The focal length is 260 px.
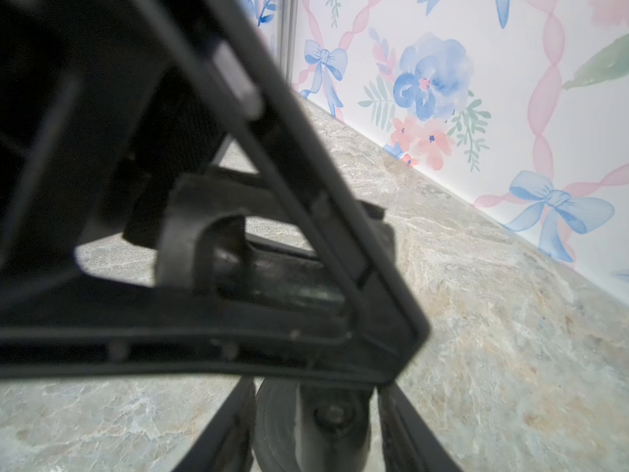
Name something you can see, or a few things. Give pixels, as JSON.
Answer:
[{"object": "rod", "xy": [282, 282]}]

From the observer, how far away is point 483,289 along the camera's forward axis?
0.41 m

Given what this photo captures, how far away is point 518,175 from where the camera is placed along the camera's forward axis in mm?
480

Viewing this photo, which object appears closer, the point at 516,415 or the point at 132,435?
the point at 132,435

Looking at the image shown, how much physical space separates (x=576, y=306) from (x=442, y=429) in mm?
327

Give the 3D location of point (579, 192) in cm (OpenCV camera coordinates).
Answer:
(44.2, -6.7, 42.9)

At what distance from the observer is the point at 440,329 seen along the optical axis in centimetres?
35.4

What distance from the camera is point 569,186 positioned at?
43.5 cm

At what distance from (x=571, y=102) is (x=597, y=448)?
432mm

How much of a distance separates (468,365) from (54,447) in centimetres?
42.9

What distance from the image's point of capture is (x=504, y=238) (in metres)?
0.49

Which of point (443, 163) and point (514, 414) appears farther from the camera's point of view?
point (443, 163)

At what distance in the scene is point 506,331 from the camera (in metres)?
0.37

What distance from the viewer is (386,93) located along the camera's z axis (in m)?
0.59

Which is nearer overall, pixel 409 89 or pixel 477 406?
pixel 477 406

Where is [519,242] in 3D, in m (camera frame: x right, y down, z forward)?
(0.387, 0.011, 0.487)

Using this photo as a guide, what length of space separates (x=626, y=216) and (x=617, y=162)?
0.272ft

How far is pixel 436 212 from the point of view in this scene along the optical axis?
1.670ft
